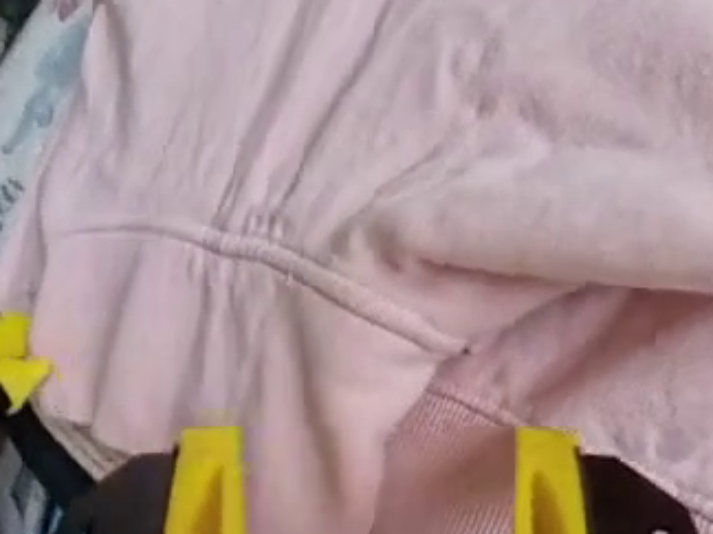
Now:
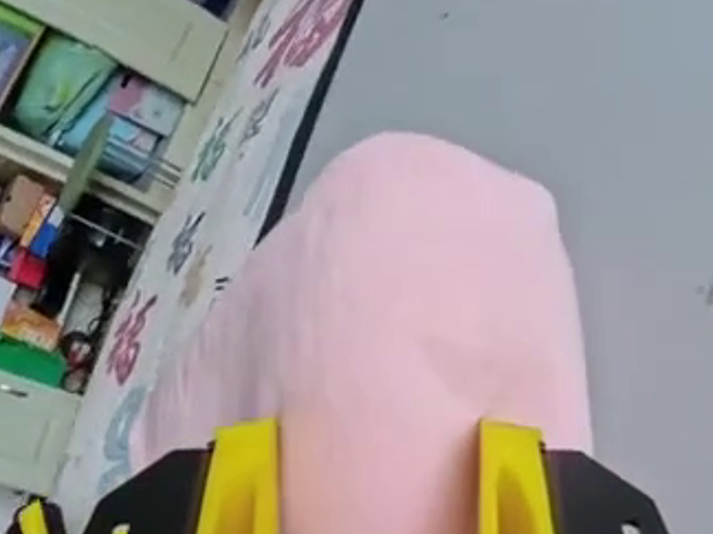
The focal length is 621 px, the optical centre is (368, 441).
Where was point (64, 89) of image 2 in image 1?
out of view
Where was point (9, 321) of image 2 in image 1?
out of view
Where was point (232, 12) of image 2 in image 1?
out of view
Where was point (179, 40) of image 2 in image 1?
out of view
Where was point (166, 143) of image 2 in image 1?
out of view
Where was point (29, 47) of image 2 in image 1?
out of view
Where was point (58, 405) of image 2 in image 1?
out of view
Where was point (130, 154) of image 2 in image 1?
out of view
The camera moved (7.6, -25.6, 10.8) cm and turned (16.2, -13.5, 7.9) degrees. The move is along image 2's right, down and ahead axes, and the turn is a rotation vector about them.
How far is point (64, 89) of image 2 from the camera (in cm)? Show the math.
Same point in image 1: out of view, so can't triangulate
Estimated depth ~ 227.6 cm
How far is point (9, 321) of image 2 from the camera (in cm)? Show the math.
Same point in image 1: out of view, so can't triangulate
Estimated depth ~ 257.3 cm
